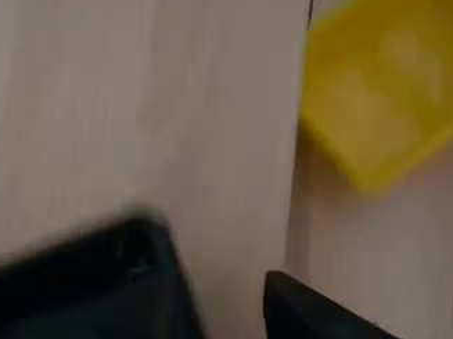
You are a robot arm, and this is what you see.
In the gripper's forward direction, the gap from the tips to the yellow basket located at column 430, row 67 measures 21.5 centimetres.
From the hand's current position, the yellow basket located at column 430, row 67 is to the right.
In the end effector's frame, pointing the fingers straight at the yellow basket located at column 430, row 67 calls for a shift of 15.3 centimetres to the right and 4.8 centimetres up.
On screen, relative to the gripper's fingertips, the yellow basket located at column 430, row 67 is higher.
